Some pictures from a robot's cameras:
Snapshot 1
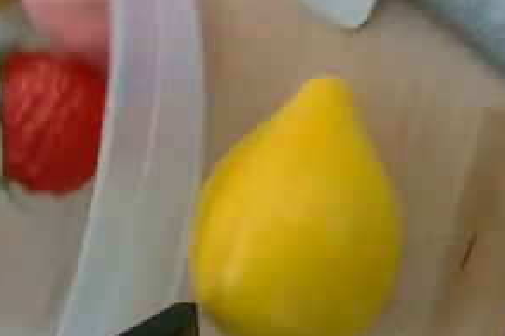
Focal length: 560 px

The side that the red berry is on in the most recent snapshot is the left.
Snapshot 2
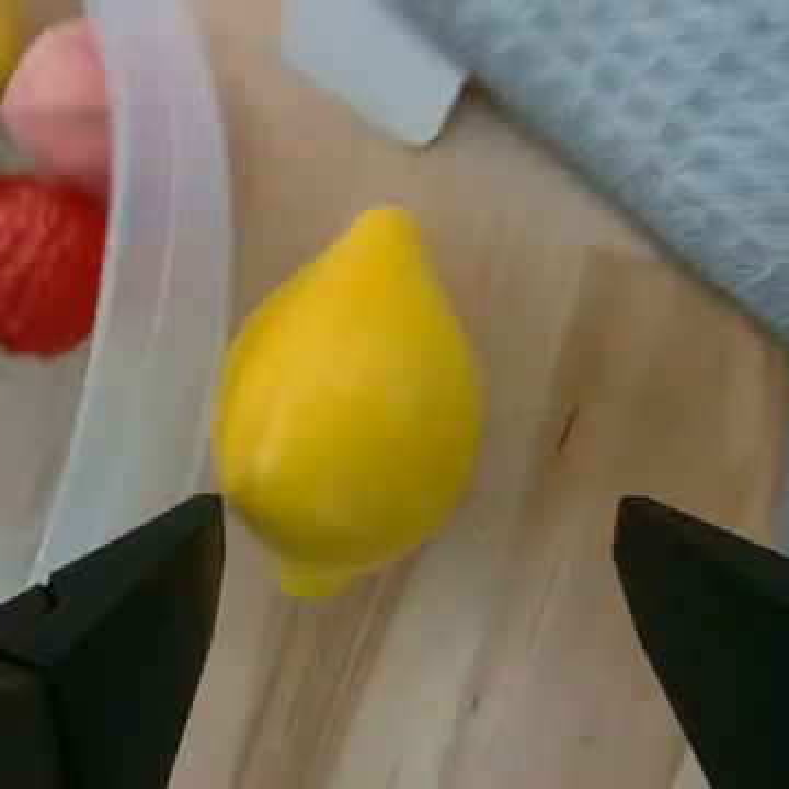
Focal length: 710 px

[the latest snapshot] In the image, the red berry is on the left.
